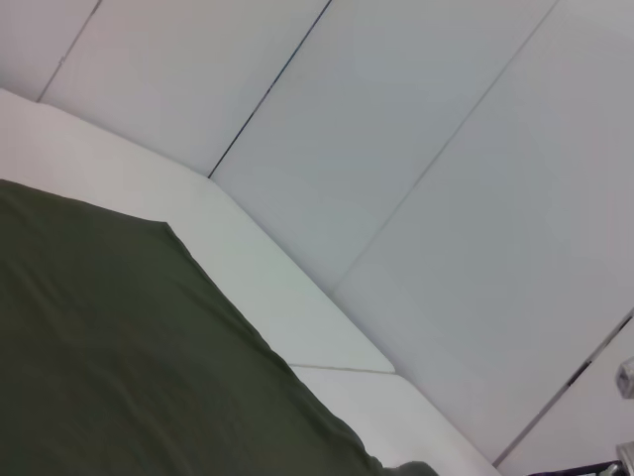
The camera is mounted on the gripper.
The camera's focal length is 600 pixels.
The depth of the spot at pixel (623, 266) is 32.9 inches.
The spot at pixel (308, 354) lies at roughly 30.2 inches from the camera.
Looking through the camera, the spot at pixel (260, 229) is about 45.2 inches away.
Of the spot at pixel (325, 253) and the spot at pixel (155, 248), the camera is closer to the spot at pixel (155, 248).
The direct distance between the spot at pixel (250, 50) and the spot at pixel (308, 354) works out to 24.1 inches.
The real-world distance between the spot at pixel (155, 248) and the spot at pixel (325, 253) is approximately 17.0 inches.
